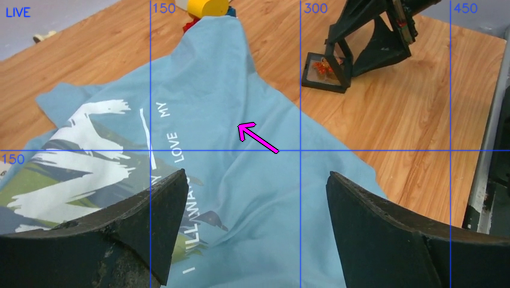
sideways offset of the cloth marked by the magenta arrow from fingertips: Left 0.9 inches.
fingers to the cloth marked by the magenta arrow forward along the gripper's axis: 6.0 inches.
